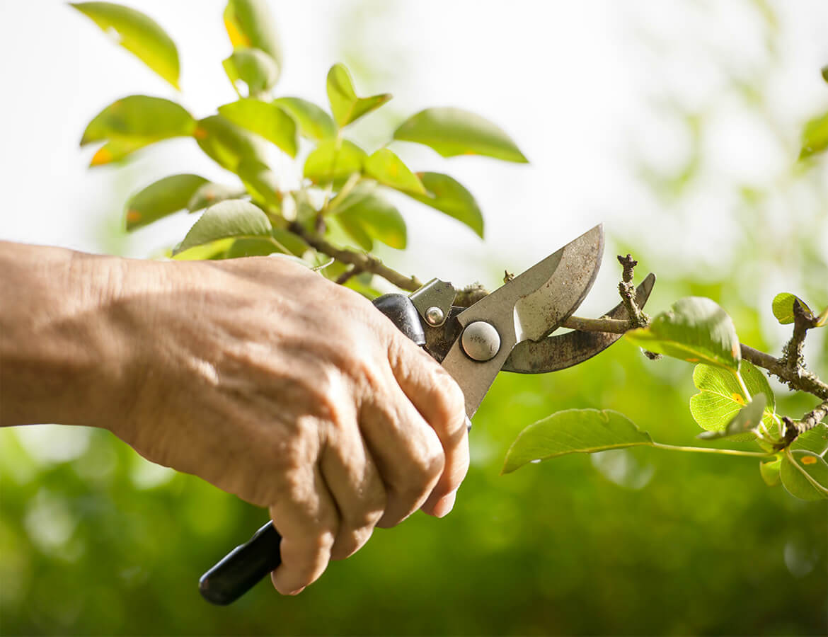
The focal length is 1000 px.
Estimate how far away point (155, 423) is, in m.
0.325
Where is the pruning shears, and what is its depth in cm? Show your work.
Pixel: (470, 358)
Edges: (199, 583), (603, 245)
Apparent size = √((603 − 199)² + (583 − 245)²) = 527 px
Real size ≈ 20.5 cm
Depth = focal length × real size ÷ apparent size = 1000 × 20.5 ÷ 527 = 38.9 cm
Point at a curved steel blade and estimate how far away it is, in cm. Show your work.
Pixel: (526, 310)
Edges: (454, 379), (602, 233)
Apparent size = √((602 − 454)² + (379 − 233)²) = 208 px
Real size ≈ 8.0 cm
Depth = focal length × real size ÷ apparent size = 1000 × 8.0 ÷ 208 = 38.5 cm
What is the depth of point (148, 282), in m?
0.329
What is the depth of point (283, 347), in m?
0.332
